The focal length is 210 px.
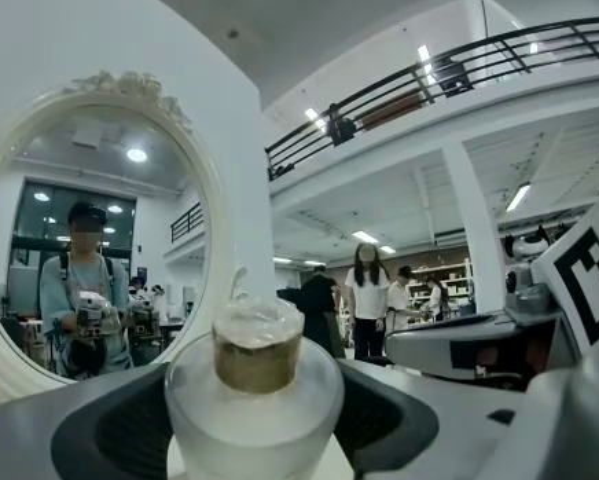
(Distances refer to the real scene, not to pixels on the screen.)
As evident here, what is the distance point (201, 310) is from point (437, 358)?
0.393m

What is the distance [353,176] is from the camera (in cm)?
260.7

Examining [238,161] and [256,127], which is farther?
[256,127]

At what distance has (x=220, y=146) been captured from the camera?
538mm

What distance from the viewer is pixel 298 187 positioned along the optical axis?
3.064m

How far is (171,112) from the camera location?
0.391 m

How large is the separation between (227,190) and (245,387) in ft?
1.696

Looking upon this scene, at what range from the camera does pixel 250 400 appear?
0.068m

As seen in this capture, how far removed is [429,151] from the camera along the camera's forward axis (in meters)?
2.166

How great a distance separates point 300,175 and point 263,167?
7.776 ft

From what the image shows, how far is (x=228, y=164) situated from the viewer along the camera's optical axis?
55.3 cm

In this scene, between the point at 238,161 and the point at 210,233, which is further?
the point at 238,161

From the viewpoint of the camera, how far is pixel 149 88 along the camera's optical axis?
341 mm

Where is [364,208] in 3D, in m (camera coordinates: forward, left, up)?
(3.951, -1.225, 0.595)

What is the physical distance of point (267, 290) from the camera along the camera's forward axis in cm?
58.6

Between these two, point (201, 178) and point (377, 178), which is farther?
point (377, 178)

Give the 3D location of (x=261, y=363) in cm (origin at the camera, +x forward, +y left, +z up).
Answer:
(6.8, 1.2, -4.6)

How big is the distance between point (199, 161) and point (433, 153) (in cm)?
257.8

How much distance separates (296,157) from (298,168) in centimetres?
81.1

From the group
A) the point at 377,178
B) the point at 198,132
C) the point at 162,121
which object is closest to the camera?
the point at 162,121

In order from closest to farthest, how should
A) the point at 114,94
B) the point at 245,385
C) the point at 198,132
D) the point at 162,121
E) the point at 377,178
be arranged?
the point at 245,385 < the point at 114,94 < the point at 162,121 < the point at 198,132 < the point at 377,178

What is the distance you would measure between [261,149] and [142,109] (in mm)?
457

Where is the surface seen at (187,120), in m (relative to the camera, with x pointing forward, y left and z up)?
(0.425, 0.256, 0.300)
